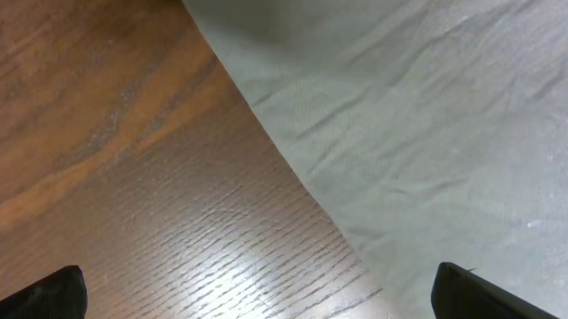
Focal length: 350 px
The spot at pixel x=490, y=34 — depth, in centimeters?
19.1 cm

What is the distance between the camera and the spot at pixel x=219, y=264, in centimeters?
22.0 cm

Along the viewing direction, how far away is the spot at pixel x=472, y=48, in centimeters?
19.4 cm

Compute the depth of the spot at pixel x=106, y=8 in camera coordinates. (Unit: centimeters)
18.9 cm

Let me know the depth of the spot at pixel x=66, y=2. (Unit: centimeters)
18.7 cm

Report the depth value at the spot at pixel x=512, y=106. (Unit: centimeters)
20.5 cm

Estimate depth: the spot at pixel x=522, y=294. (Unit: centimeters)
23.5 cm

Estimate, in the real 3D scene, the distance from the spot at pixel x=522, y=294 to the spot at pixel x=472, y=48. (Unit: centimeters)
16.0 cm

